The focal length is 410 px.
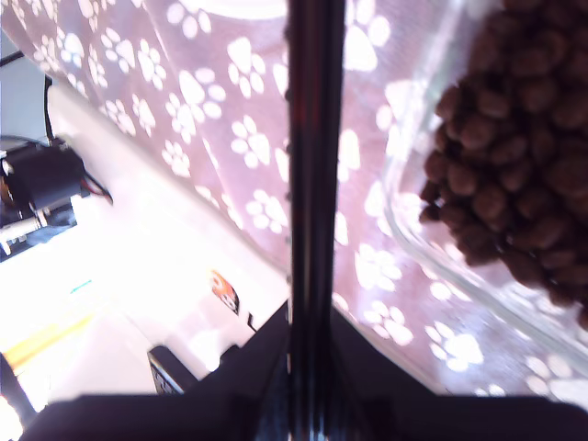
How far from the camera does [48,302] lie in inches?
102.39

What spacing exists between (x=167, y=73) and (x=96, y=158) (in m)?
0.181

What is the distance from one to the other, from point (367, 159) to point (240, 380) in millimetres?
149

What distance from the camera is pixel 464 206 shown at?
128 millimetres

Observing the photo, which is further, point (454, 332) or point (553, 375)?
point (454, 332)

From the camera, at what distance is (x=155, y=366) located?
543 millimetres

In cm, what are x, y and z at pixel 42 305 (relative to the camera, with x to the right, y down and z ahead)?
(-158.5, 51.0, 257.2)

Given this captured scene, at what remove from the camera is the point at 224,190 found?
0.318 m

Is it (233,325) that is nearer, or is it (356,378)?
(356,378)

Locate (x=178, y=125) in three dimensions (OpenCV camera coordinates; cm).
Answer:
(-9.2, -7.4, 31.6)

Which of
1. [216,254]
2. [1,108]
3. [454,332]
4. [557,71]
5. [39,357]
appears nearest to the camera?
[557,71]

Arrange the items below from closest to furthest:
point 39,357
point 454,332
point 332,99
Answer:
1. point 332,99
2. point 454,332
3. point 39,357

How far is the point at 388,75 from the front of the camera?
0.182m

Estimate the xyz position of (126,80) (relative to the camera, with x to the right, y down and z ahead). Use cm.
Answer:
(-13.9, -11.3, 33.3)

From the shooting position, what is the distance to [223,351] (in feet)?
1.416

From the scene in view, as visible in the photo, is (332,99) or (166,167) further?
(166,167)

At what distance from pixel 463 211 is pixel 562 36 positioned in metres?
0.052

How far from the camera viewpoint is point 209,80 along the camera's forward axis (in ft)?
0.849

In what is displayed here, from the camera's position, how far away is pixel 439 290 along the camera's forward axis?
22.0cm

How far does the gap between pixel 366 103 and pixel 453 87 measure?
0.086m

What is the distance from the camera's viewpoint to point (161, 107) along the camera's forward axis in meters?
0.319

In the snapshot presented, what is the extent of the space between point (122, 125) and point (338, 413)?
35.6 centimetres

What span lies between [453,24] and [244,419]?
153 mm
